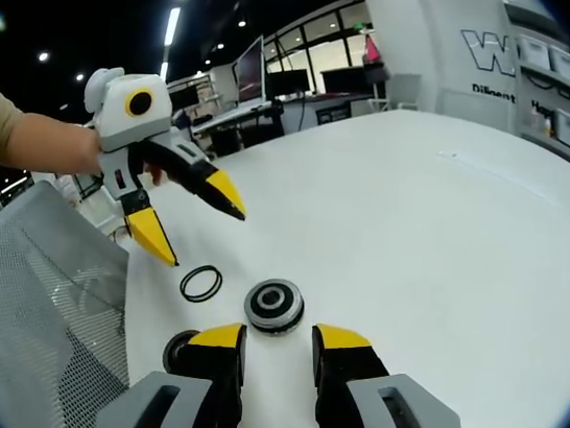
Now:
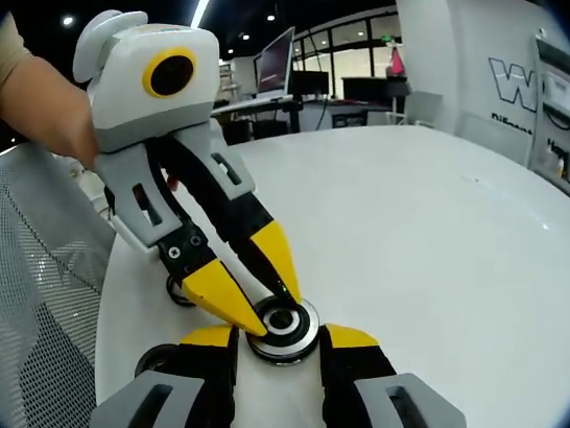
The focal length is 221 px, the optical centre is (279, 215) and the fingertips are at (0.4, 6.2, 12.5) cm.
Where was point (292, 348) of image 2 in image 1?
[280, 318]
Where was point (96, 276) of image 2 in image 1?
[116, 295]
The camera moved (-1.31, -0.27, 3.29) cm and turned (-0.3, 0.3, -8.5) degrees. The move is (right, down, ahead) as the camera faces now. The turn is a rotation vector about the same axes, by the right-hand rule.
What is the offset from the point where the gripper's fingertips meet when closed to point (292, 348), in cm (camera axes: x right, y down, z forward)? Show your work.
Same point in image 1: (280, 318)
Lens distortion: too large to triangulate
Depth by eye ≈ 9.8 cm
Right of the camera ≈ 0.7 cm
Down from the camera ≈ 6.8 cm
Offset = (right, down, depth) - fingertips = (0.7, 6.8, 9.8) - (0.4, 6.2, 12.5) = (0.3, 0.6, -2.7) cm
Would closing now pinch that exact spot? maybe
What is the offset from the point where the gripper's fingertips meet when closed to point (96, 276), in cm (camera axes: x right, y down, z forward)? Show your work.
Same point in image 1: (116, 295)
Lens distortion: too large to triangulate
Depth by eye ≈ 21.4 cm
Right of the camera ≈ -24.7 cm
Down from the camera ≈ 8.2 cm
Offset = (right, down, depth) - fingertips = (-24.7, 8.2, 21.4) - (0.4, 6.2, 12.5) = (-25.1, 2.0, 8.9) cm
Would closing now pinch that exact spot? no
